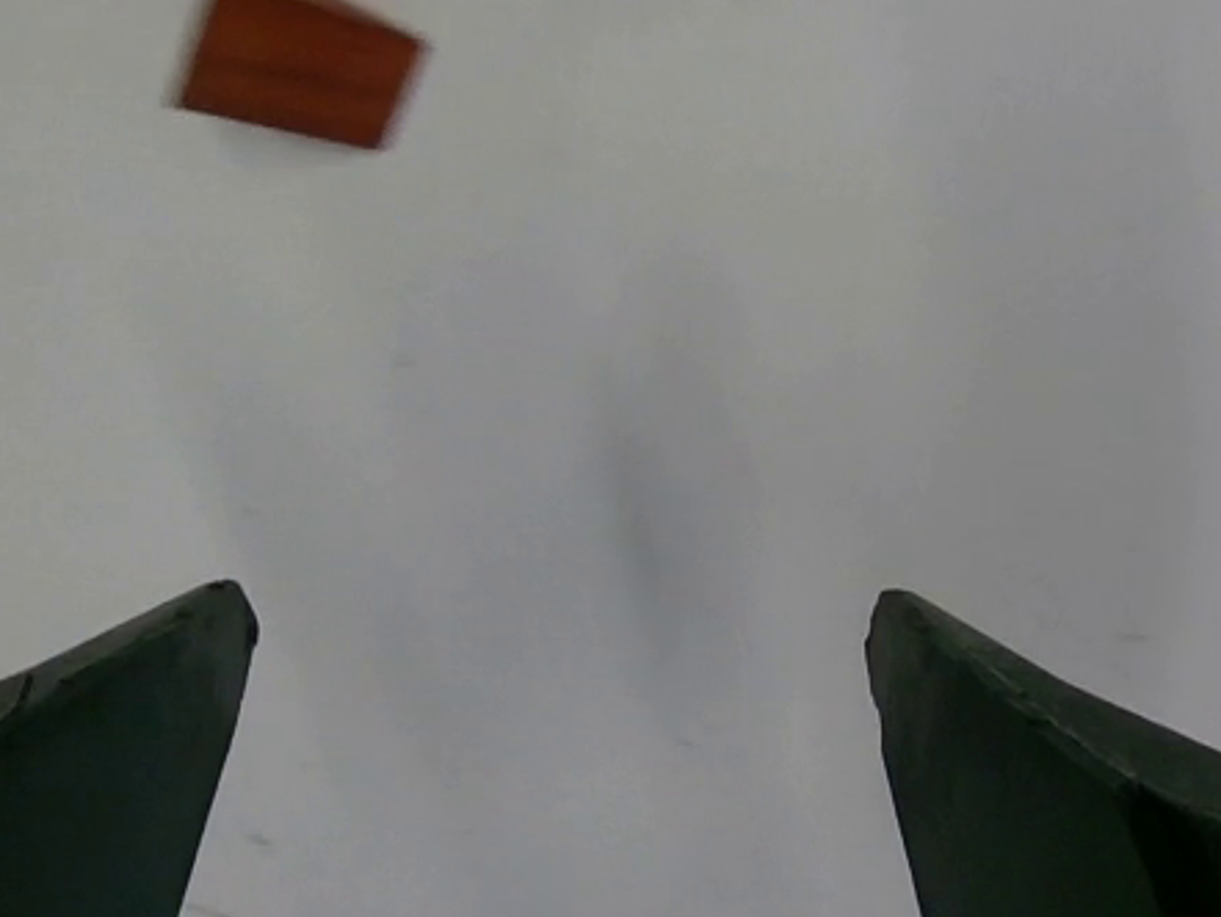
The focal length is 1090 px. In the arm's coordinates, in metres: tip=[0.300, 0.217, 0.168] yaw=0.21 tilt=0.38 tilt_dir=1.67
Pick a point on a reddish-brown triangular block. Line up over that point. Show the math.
Reddish-brown triangular block: pixel (291, 59)
Where the gripper would land: (553, 261)
Error right in the picture ≈ -0.056 m
Error up in the picture ≈ 0.055 m
Picture right, in the arm's axes = (cos(yaw), sin(yaw)) = (cos(0.21), sin(0.21)) = (0.978, 0.208)
Picture up, in the arm's axes = (-sin(yaw), cos(yaw)) = (-0.208, 0.978)
Move = error right × picture right + error up × picture up = -0.056 × (0.978, 0.208) + 0.055 × (-0.208, 0.978) = (-0.066, 0.042) m
Target = tip + move = (0.300, 0.217) + (-0.066, 0.042) = (0.234, 0.259) m
Distance to move = √((-0.066)² + 0.042²) = 0.078 m
Already lined up (within 0.02 m)? 0.078 ≥ 0.02, so no
